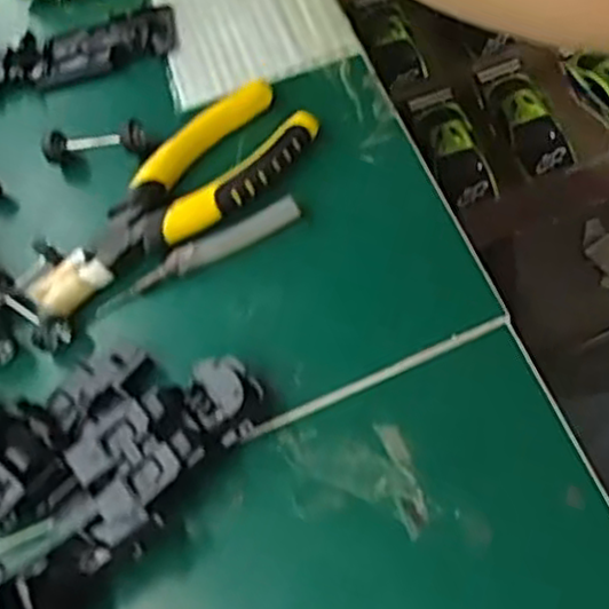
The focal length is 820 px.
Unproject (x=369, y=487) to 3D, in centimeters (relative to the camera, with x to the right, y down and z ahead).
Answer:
(2.9, 7.8, 35.5)

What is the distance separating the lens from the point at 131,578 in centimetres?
36.7

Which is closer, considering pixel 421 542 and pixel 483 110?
pixel 421 542

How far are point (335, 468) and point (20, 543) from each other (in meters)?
0.144

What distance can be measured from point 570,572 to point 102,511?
19.4 centimetres

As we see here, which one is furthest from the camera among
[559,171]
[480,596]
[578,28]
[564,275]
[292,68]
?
[564,275]

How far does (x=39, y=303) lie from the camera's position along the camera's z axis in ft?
1.423

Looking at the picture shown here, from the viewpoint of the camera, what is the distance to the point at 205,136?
18.24 inches

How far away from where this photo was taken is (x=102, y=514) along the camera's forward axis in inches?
14.26

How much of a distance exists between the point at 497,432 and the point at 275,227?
15.8 cm

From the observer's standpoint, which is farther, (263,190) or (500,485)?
(263,190)

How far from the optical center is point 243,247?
43.1 centimetres

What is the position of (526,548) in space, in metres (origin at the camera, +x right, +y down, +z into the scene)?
(0.091, 0.100, 0.330)

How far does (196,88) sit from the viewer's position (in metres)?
0.496

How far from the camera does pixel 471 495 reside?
0.344 m

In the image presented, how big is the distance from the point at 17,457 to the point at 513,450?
8.62 inches

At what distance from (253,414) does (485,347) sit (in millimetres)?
109

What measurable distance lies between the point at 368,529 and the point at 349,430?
44 millimetres

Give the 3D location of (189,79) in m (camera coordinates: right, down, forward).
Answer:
(-0.065, -0.133, 0.499)

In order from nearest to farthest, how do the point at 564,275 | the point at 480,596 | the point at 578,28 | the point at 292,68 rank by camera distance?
the point at 480,596
the point at 578,28
the point at 292,68
the point at 564,275

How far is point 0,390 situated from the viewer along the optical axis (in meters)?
0.428

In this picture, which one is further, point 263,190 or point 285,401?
point 263,190

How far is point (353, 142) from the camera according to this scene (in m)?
0.449
